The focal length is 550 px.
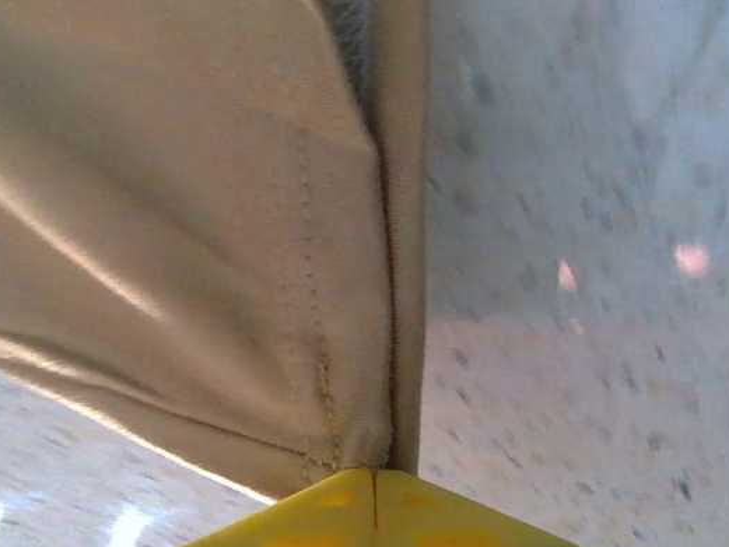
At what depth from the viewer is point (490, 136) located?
10.2 cm

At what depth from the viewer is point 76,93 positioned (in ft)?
0.39

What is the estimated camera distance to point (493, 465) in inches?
5.27

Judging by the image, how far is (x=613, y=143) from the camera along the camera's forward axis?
0.10 m

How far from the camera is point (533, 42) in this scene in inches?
3.71

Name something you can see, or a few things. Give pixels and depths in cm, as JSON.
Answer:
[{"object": "tabletop", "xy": [619, 305], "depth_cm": 10.9}, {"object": "tan t-shirt", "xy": [157, 206], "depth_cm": 12.5}]

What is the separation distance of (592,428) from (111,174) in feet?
0.41

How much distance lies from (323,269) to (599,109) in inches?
2.40

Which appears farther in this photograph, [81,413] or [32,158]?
[81,413]

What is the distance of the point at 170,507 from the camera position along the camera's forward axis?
0.17 metres

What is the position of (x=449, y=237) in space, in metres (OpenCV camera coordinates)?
(0.017, -0.007, 0.112)

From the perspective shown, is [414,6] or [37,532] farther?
[37,532]

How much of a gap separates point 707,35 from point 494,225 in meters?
0.05

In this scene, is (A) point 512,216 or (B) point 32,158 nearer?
(A) point 512,216

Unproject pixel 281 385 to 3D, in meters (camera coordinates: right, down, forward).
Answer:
(-0.020, 0.027, 0.133)

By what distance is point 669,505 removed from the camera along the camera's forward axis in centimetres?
12.6

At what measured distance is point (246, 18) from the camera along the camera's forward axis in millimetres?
104
